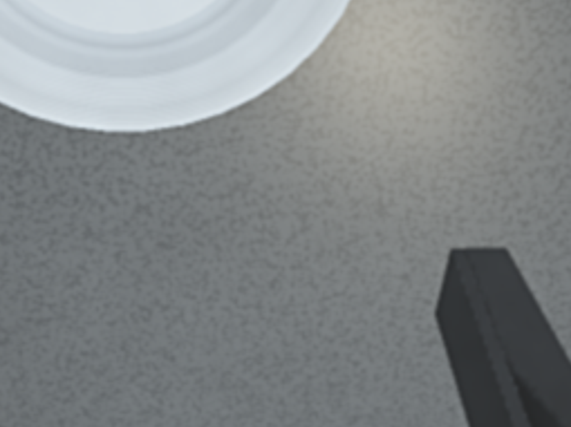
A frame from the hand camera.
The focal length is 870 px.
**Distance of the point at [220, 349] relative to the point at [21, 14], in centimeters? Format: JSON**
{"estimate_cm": 22.1}

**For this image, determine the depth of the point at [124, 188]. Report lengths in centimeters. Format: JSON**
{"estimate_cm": 38.6}

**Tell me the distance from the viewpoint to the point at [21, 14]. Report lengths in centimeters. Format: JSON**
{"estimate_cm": 31.6}

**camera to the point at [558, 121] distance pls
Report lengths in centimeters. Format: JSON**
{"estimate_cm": 39.0}

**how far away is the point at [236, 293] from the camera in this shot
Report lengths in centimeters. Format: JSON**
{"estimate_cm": 44.0}

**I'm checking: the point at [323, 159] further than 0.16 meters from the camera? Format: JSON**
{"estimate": true}

